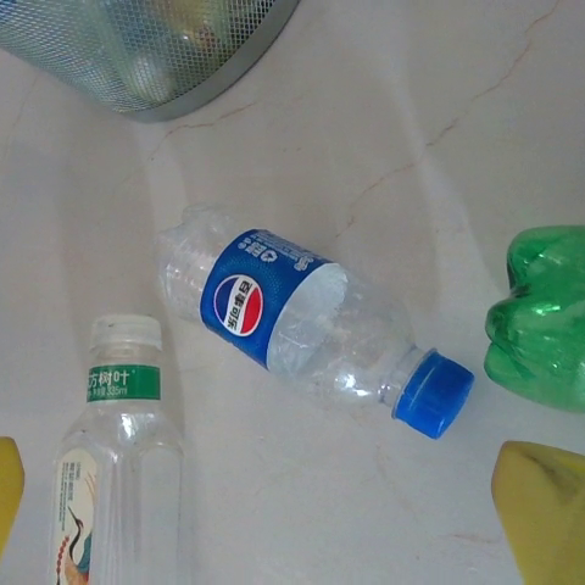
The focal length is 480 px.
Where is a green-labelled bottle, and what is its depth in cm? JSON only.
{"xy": [120, 463], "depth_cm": 23.5}
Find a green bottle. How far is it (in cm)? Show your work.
Location: (570, 323)
Opposite edges: (563, 226), (563, 408)
Size in the image = 408 − 226 = 182 px
Real size ≈ 5.8 cm
Distance from the camera = focal length × real size ÷ size in the image = 480 × 5.8 ÷ 182 = 15.3 cm
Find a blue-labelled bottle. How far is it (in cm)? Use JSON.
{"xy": [290, 317], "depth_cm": 19.2}
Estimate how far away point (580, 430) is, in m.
0.179
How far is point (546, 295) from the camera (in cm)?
14.7
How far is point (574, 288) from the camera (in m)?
0.143
